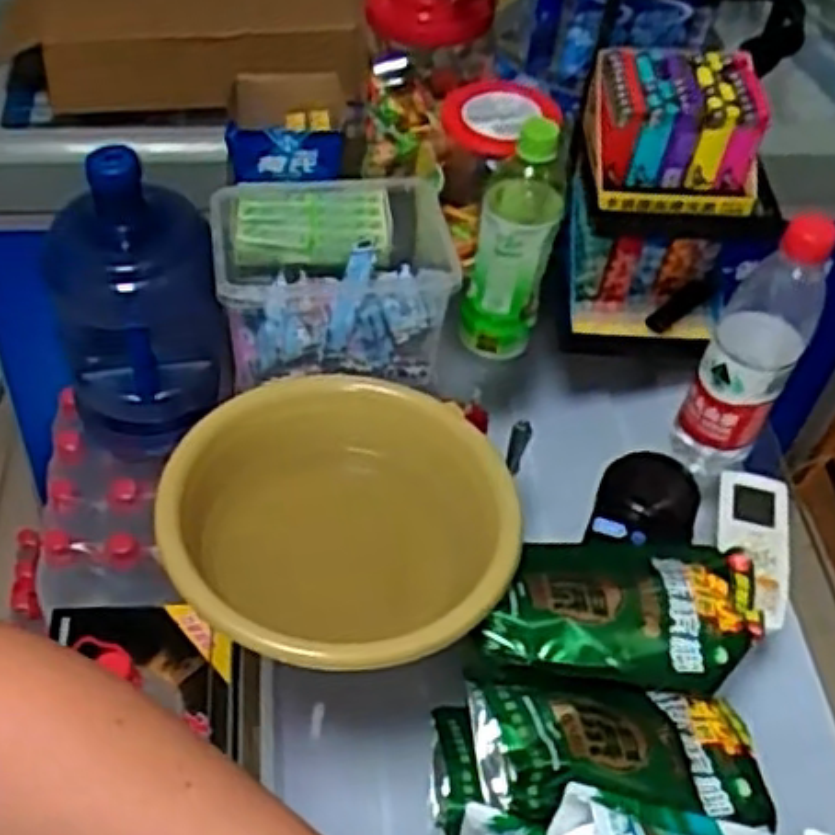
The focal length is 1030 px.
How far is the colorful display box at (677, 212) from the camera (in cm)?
92.0
